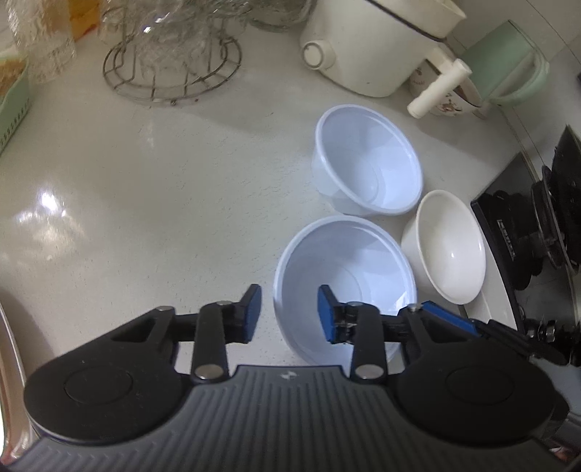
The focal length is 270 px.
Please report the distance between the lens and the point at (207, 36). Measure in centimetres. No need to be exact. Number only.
18
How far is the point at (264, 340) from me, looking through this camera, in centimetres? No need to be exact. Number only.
20
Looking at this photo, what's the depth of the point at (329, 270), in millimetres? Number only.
214
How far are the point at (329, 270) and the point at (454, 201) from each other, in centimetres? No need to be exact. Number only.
17
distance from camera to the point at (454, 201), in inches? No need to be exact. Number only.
10
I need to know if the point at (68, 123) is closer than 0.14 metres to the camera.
No
